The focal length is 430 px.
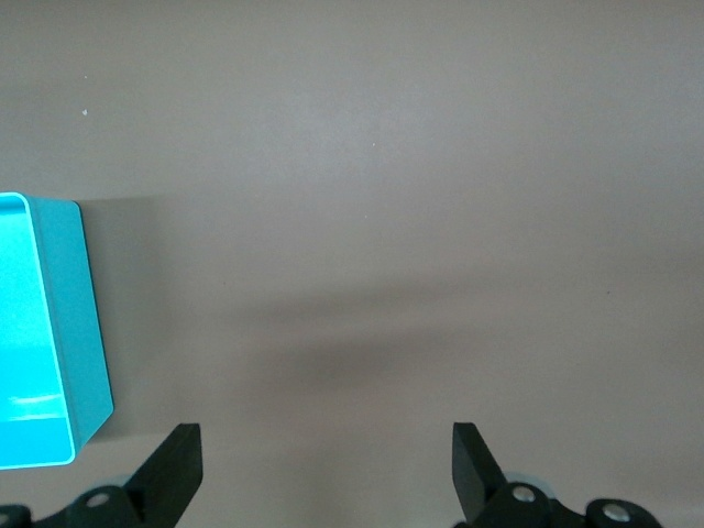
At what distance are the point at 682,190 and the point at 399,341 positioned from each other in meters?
0.422

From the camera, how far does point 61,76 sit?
0.529 meters

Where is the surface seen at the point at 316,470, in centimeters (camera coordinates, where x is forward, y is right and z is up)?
(61.8, -5.7, -29.3)

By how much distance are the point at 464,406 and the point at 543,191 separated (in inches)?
12.32

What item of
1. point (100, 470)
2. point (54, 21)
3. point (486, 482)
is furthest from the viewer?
point (100, 470)

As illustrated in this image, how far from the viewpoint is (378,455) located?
61.4 cm

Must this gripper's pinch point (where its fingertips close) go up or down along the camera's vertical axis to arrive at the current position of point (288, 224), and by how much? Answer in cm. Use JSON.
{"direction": "up", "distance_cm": 12.0}

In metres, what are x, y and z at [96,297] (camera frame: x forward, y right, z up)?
(0.574, -0.352, -0.039)

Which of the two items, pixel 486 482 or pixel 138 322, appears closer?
pixel 486 482

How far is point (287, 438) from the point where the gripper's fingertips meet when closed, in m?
0.488

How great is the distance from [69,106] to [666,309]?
2.731ft

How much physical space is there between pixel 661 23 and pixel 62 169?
0.777 m

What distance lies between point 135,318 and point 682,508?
839 mm

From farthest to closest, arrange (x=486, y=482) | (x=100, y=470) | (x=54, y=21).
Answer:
(x=100, y=470) → (x=54, y=21) → (x=486, y=482)

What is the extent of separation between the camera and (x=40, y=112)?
53.5 centimetres

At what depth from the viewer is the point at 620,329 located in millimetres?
585

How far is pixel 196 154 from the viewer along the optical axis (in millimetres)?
545

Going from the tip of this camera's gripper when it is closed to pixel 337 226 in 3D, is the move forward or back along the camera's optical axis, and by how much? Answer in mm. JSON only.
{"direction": "forward", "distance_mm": 396}

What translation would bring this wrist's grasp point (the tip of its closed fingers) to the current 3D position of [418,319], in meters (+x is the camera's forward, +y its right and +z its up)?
(0.417, 0.096, -0.007)

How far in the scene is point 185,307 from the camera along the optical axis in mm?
577

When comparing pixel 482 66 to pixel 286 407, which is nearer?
pixel 482 66

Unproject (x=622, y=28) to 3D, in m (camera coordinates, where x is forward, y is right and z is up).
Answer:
(0.523, 0.330, 0.298)

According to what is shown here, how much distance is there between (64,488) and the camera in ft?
2.036

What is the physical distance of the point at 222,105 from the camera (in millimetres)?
535

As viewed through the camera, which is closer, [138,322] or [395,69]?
[395,69]

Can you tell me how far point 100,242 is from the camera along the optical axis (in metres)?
0.562

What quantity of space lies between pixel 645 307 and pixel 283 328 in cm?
49.7
